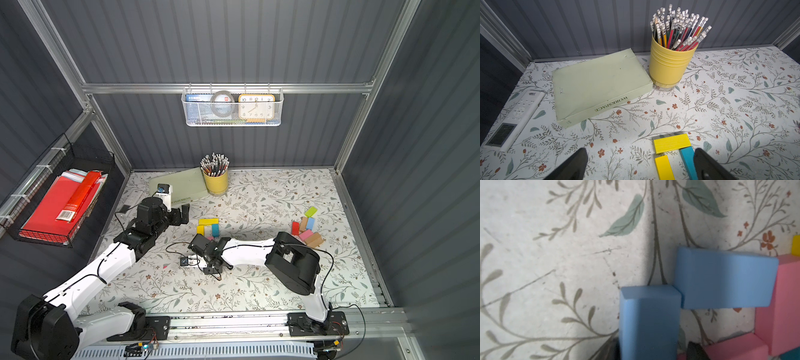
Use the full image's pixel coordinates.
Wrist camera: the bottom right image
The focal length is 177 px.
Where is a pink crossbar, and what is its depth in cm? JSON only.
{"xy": [784, 322], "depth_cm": 11.7}
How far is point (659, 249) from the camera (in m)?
0.10
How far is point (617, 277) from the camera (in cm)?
9.2
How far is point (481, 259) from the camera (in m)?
0.07
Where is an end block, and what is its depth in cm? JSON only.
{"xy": [650, 313], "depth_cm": 8.1}
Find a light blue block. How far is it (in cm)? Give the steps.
Position in the image: (724, 280)
Endpoints: (723, 308), (728, 251)
Apparent size = √((728 − 723)² + (308 − 251)²) = 57 px
Physical size ≈ 3.0 cm
Distance from the camera = focal length × physical size ÷ apparent size = 177 × 3.0 ÷ 57 = 9.3 cm
